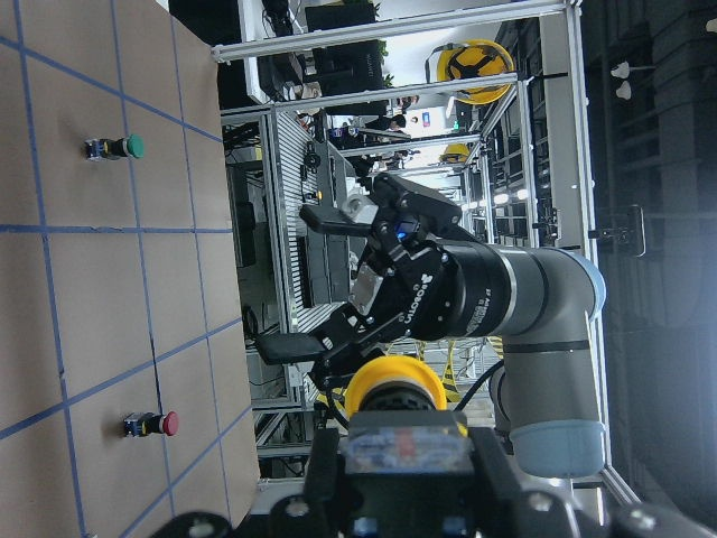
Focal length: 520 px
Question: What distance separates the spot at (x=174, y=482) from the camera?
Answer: 91cm

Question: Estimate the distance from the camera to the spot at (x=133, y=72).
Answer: 94cm

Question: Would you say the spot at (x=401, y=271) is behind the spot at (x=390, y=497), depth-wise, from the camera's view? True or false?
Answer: true

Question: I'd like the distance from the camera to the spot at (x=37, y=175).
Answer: 68cm

